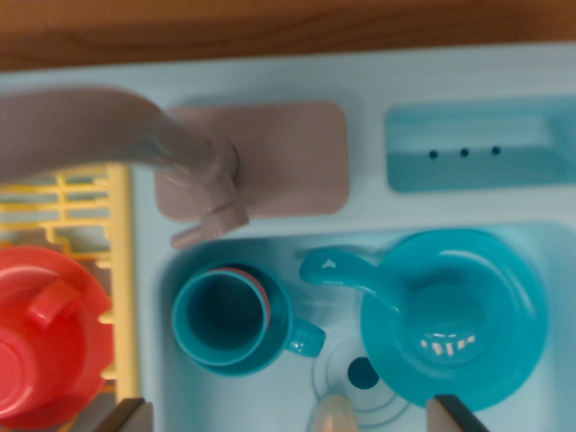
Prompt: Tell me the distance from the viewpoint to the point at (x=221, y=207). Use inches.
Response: Looks like 7.9 inches.

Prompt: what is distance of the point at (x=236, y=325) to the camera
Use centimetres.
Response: 29.7 centimetres from the camera.

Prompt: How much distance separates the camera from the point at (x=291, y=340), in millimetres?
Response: I'd estimate 275 millimetres.

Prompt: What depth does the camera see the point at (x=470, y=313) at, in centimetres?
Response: Close to 28.1 centimetres.

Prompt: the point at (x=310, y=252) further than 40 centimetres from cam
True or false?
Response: false

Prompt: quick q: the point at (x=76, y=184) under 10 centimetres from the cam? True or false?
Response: false

